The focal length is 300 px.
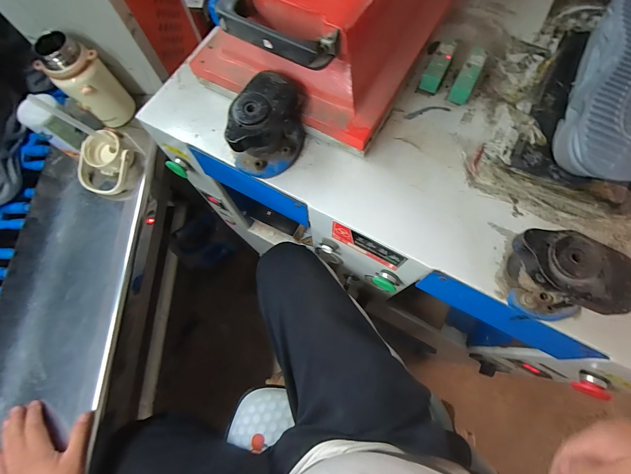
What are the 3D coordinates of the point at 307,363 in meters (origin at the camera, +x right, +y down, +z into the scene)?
(-0.012, 0.191, 0.458)

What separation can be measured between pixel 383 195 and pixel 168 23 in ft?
2.034

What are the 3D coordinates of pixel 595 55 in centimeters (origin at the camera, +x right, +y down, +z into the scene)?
(37.4, -24.2, 40.5)

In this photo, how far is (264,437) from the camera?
512 millimetres

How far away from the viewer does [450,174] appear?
41.8 cm

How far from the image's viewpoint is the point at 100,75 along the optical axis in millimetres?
562

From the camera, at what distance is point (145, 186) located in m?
0.613

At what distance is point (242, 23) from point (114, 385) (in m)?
0.800

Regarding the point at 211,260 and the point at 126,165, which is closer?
the point at 126,165

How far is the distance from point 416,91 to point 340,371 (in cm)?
42.8

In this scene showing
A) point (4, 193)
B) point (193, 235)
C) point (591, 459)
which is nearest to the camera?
point (591, 459)

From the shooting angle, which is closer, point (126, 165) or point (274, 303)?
point (274, 303)

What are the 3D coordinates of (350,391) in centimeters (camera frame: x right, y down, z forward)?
(4.8, 21.1, 41.3)

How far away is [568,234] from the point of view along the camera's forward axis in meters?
0.312

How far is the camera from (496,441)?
104.6cm

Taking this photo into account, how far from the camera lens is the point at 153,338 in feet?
3.948

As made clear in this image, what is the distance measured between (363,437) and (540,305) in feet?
0.880

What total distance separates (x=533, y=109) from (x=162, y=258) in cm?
125.5

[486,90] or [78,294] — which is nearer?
[486,90]

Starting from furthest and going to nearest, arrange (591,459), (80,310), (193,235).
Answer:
(193,235) → (80,310) → (591,459)

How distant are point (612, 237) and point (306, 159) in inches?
15.93

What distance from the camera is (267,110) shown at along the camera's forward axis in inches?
14.79

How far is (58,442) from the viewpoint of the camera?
0.462 m
